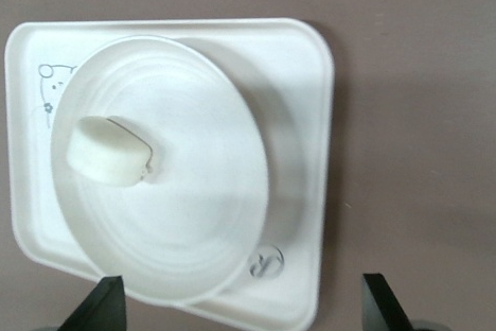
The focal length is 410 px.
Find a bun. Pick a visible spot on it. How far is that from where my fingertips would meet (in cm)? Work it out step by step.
Where the fingertips would meet: at (243, 282), depth ≈ 16.4 cm
Bun: at (109, 150), depth ≈ 30.8 cm
Forward = object depth - fingertip depth = 30.8 - 16.4 = 14.4 cm
Right of the fingertips ≈ -11.1 cm
Down from the fingertips ≈ -4.7 cm
Straight-line distance = sqrt(forward^2 + right^2 + down^2) = sqrt(14.4^2 + (-11.1)^2 + (-4.7)^2) = 18.8 cm
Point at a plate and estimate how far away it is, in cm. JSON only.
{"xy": [200, 194], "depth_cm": 31.1}
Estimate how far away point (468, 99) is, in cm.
23.3
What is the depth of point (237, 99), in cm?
28.7
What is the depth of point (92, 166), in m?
0.308
